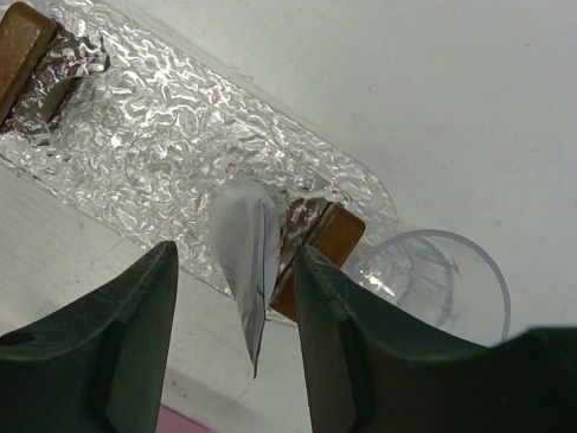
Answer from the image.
Could you estimate how far the brown block near x=23, y=37 is from the fingertips of the gripper?
Answer: About 14 cm.
